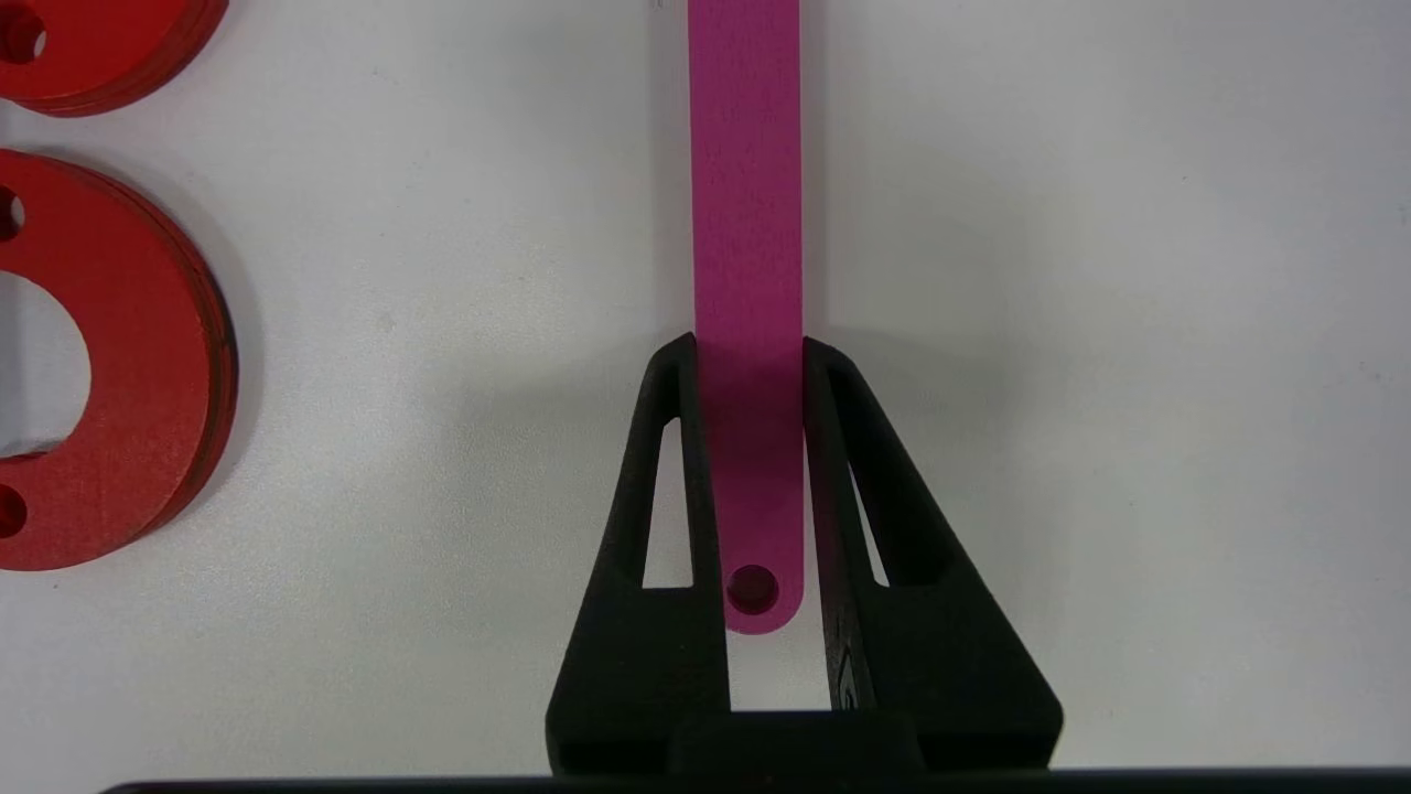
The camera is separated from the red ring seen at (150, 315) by one hundred seventeen millimetres.
